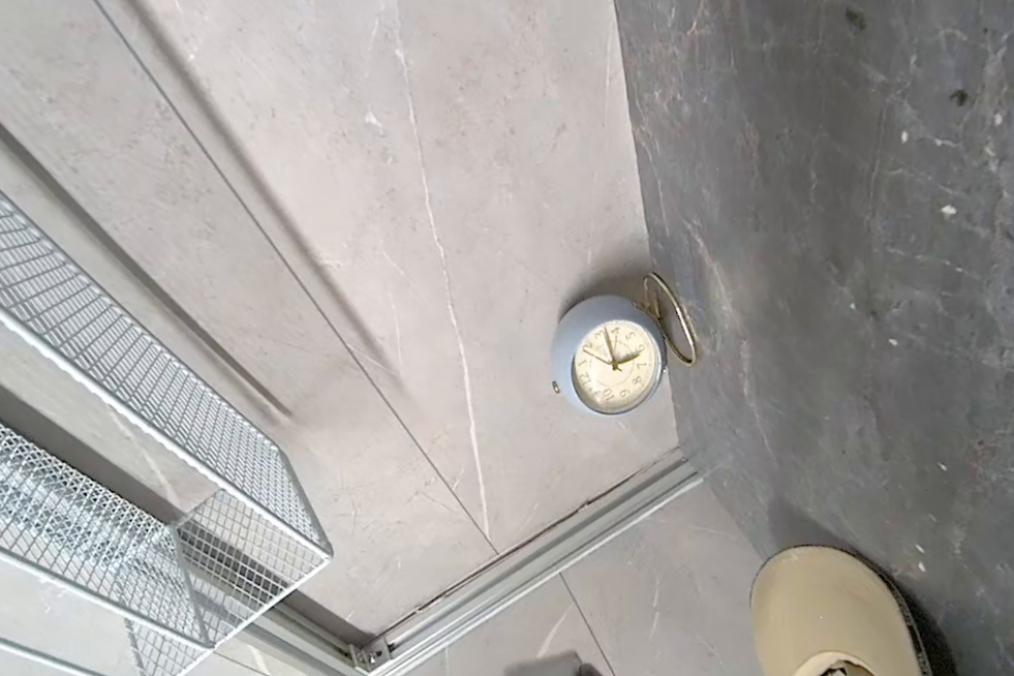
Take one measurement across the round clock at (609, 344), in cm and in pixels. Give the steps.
True span ~ 8.7 cm
Opposite edges: (604, 415), (614, 294)
Apparent span = sqrt((614 - 604)**2 + (415 - 294)**2) = 121 px
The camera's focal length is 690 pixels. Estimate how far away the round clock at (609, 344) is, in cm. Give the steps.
Distance from the camera = focal length * true span / apparent span = 690 * 8.7 / 121 = 49.6 cm
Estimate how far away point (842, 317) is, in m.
0.318
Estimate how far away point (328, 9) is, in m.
0.338
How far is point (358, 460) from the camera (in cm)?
56.3
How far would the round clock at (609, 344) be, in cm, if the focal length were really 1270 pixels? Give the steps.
Distance from the camera = focal length * true span / apparent span = 1270 * 8.7 / 121 = 91.3 cm
